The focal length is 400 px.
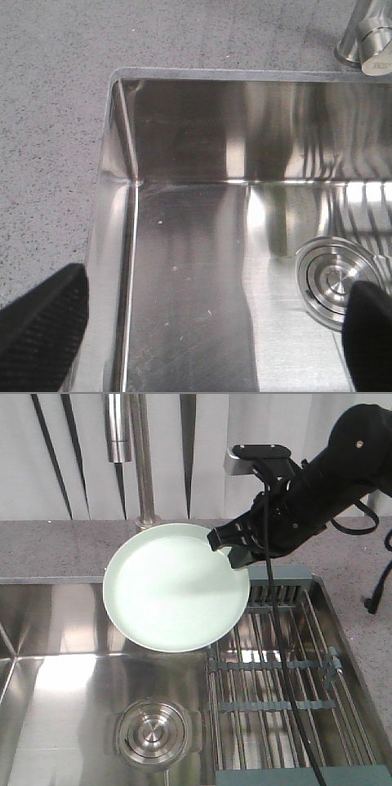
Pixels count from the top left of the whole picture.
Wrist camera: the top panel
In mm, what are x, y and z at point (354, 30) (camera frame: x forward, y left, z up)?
(445, -178, 185)

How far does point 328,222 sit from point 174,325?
287 mm

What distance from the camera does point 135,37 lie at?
475 mm

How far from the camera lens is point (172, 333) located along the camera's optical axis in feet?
1.456

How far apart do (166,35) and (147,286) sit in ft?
1.003

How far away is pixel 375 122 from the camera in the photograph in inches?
20.13

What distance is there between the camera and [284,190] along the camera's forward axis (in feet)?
2.055

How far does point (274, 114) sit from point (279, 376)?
0.309 metres

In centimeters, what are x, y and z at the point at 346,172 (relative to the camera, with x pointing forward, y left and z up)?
(61.7, -23.1, 3.7)

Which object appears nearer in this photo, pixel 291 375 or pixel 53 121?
pixel 53 121

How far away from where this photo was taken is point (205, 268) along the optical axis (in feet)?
1.779

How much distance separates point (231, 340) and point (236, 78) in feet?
1.017

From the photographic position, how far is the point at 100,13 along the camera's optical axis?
1.627 feet

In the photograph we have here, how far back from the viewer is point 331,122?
1.680 feet

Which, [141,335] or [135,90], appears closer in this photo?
[135,90]

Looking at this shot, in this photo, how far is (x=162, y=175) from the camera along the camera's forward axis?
0.608 meters

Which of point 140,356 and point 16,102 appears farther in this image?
point 140,356
